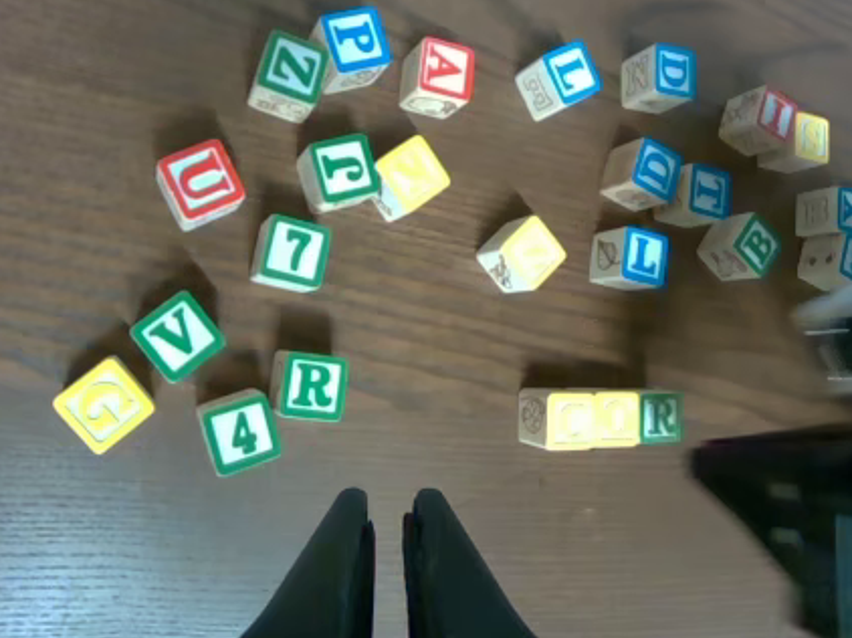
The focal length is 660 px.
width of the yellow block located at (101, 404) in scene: 3.0 cm.
